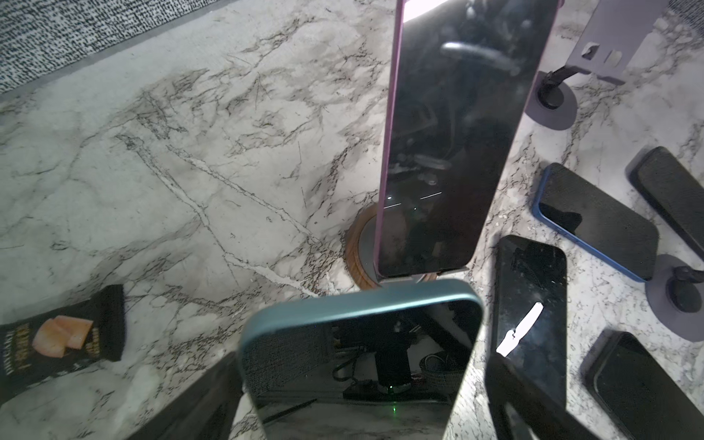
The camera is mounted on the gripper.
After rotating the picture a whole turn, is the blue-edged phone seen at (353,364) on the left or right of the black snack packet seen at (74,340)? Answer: Right
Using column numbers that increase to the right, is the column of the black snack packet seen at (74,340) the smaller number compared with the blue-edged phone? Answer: Yes
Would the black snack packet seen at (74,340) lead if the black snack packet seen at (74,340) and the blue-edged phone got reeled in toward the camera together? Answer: No
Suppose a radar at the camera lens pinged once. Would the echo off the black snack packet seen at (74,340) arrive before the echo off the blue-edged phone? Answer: No
